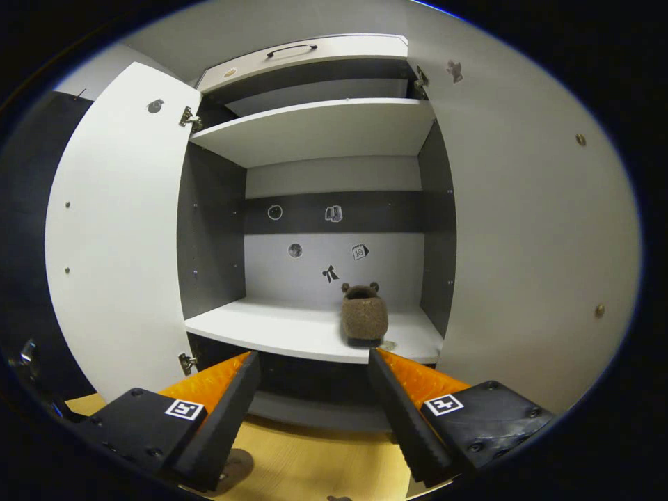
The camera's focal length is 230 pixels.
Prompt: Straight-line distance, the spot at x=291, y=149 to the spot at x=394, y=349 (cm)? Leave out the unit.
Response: 53.9

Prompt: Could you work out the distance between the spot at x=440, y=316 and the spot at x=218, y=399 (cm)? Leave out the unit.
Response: 38.1

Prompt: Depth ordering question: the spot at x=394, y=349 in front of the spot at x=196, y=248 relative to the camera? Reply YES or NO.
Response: YES.

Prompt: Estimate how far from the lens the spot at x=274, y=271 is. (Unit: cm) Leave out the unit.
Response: 59.3

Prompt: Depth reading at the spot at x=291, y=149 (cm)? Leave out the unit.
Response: 50.0

